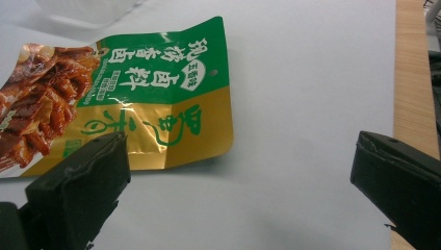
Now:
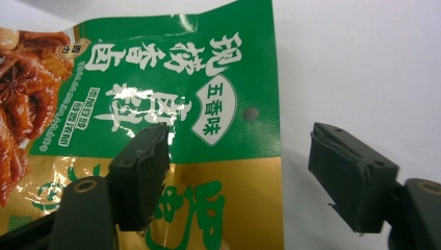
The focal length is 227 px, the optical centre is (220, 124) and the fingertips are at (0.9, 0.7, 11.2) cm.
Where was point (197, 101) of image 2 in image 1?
[182, 73]
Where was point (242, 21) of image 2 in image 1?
[207, 32]
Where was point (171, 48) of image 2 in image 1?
[164, 49]
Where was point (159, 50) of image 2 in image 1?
[157, 50]
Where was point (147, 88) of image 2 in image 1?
[151, 68]
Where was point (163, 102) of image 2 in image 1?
[161, 76]
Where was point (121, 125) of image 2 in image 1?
[136, 87]
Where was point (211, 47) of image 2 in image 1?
[189, 47]
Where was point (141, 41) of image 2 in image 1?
[144, 46]
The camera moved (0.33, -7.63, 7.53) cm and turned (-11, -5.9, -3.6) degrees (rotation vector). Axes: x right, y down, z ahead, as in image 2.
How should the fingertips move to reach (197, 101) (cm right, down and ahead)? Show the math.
Match in image 1: (182, 73)
Lens distortion: small
Without the rotation = (182, 73) rotated by (11, 5.9, 3.6) degrees = (209, 24)
Parallax in y = 24 − 101 = -77 px
Pixels from centre = 24 − 124 = -100 px
Depth = (focal length × move down − pixels from centre × move ahead) ÷ parallax = (227 × (-7.63) − (-100) × 7.53) ÷ (-77) = (-1732.01 − (-753)) ÷ (-77) = -979.01 ÷ (-77) = 12.7 cm
Right of the camera = (x − centre x) × depth ÷ focal length = (197 − 220) × 12.7 ÷ 227 = -1.3 cm
Down from the camera = (y − centre y) × depth ÷ focal length = (101 − 124) × 12.7 ÷ 227 = -1.3 cm
From the fingertips = (right, down, depth) − fingertips = (-1.3, -1.3, 12.7) − (0.9, 0.7, 11.2) = (-2.2, -2.0, 1.5) cm
Would the fingertips close on that exact spot? no
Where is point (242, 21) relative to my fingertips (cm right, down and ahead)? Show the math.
Match in image 1: (207, 32)
Lens distortion: small
Without the rotation = (207, 32) rotated by (11, 5.9, 3.6) degrees = (238, -24)
Parallax in y = -24 − 21 = -45 px
Pixels from centre = -24 − 124 = -148 px
Depth = (focal length × move down − pixels from centre × move ahead) ÷ parallax = (227 × (-7.63) − (-148) × 7.53) ÷ (-45) = (-1732.01 − (-1114.44)) ÷ (-45) = -617.57 ÷ (-45) = 13.7 cm
Right of the camera = (x − centre x) × depth ÷ focal length = (242 − 220) × 13.7 ÷ 227 = 1.3 cm
Down from the camera = (y − centre y) × depth ÷ focal length = (21 − 124) × 13.7 ÷ 227 = -6.2 cm
From the fingertips = (right, down, depth) − fingertips = (1.3, -6.2, 13.7) − (0.9, 0.7, 11.2) = (0.4, -6.9, 2.5) cm
Would the fingertips close on that exact spot? no
